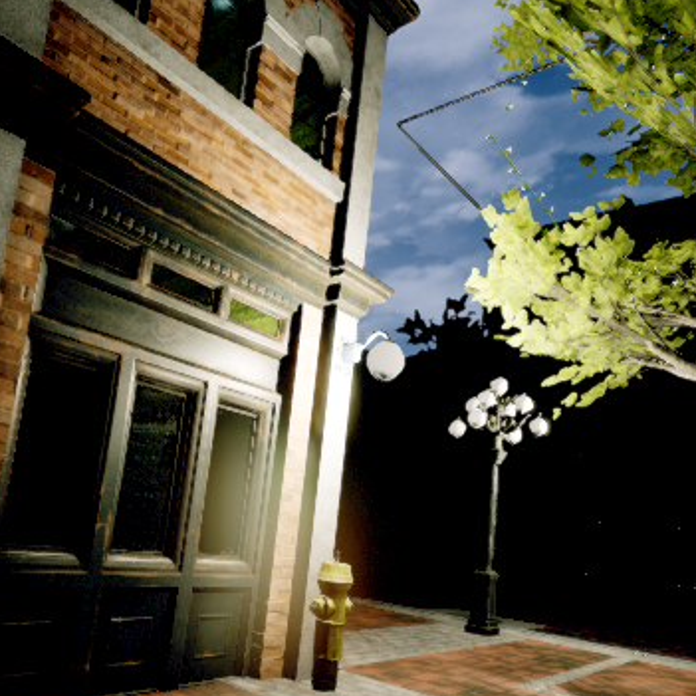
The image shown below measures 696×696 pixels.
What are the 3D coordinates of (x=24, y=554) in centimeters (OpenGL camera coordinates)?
(-189, -121, -348)

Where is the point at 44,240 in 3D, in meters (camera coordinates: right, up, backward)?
(-1.82, 0.62, -3.82)

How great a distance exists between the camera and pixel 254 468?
504 centimetres

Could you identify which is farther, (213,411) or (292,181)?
(292,181)

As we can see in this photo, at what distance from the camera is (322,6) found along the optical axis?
5964mm

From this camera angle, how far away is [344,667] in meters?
5.47

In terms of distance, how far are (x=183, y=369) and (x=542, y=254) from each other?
107 inches

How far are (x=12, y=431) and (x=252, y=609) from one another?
2324 millimetres

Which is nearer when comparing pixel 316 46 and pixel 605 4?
pixel 605 4

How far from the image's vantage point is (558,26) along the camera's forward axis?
310 cm

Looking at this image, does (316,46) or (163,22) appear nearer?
(163,22)

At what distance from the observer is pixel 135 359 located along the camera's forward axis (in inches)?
166

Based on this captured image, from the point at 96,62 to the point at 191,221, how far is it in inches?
41.7

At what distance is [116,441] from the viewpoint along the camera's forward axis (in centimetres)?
399

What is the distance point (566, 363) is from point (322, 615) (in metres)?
24.0

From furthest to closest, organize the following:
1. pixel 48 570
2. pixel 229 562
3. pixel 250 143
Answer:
1. pixel 250 143
2. pixel 229 562
3. pixel 48 570

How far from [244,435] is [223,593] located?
127 cm

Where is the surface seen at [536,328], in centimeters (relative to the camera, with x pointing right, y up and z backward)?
(140, 11, -491)

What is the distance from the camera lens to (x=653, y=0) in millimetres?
3777

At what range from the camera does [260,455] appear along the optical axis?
5.07 meters

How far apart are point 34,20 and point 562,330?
3.84 m

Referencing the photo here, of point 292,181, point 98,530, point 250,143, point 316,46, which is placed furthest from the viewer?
point 316,46

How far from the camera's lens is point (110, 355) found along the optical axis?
4080 millimetres
